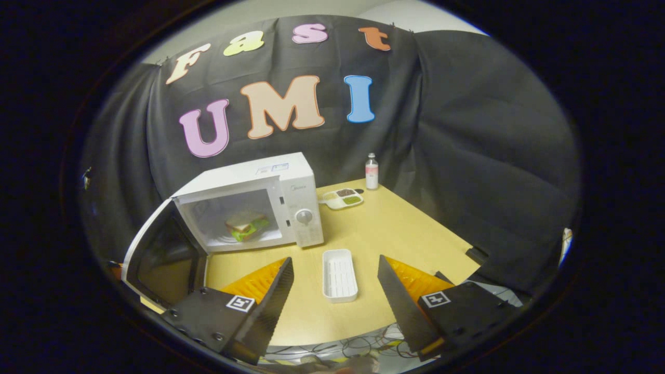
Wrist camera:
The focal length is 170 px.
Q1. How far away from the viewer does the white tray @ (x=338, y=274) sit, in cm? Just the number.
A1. 36.3

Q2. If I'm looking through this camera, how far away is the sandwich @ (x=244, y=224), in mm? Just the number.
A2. 464

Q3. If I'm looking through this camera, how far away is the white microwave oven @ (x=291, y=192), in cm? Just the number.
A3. 38.4

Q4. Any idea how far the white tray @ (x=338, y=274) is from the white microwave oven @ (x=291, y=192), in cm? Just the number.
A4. 25.6

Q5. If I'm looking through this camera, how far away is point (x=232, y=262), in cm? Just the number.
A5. 41.3

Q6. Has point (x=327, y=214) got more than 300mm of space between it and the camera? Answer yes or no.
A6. Yes.

